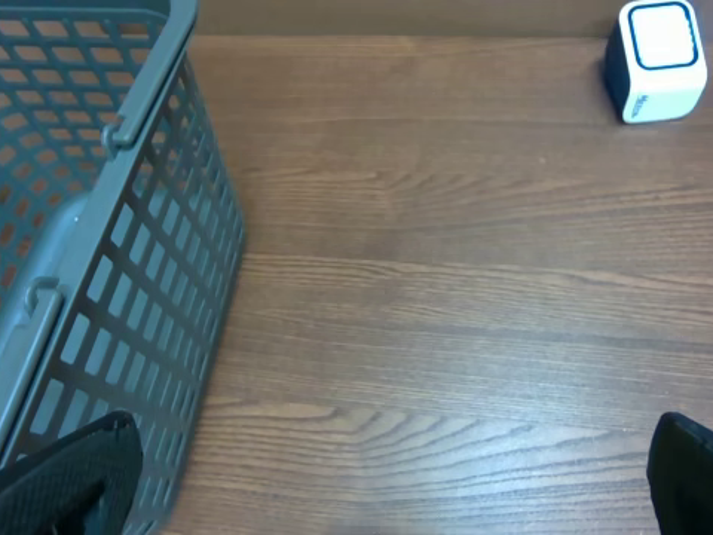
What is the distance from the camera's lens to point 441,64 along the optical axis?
660 millimetres

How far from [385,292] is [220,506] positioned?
0.254m

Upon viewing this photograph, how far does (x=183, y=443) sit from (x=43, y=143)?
0.348 metres

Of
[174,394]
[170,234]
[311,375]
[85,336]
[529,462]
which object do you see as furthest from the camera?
[311,375]

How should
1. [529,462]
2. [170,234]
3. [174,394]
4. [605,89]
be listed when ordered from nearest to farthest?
[170,234]
[174,394]
[529,462]
[605,89]

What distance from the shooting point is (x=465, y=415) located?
0.447m

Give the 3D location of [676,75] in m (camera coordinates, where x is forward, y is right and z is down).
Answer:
(0.526, 0.367, -0.221)

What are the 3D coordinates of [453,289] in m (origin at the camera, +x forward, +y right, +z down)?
(0.507, 0.103, 0.023)

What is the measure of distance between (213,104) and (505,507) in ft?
1.977

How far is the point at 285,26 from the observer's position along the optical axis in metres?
0.716

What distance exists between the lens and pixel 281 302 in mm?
523

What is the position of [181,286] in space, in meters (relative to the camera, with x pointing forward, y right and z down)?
(0.381, -0.134, 0.014)

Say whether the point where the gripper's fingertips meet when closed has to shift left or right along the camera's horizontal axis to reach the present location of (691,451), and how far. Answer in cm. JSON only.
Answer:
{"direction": "right", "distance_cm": 5.0}

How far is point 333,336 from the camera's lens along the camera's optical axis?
49.8 cm

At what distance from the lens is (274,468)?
447 millimetres

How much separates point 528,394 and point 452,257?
0.532 ft

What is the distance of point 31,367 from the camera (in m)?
0.223

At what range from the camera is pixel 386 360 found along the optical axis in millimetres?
480

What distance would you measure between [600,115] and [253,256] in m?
0.462

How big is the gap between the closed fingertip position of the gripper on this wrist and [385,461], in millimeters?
372

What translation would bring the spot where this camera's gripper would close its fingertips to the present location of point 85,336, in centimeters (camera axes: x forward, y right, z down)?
(17.3, -15.1, 0.3)

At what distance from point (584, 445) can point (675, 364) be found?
12.2cm

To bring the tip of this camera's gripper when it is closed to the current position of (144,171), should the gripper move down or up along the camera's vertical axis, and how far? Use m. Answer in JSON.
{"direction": "up", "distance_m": 0.099}

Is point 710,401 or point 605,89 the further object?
point 605,89

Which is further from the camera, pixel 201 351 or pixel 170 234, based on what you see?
pixel 201 351

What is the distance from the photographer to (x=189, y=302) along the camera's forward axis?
39.9 cm

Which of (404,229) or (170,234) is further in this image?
(404,229)
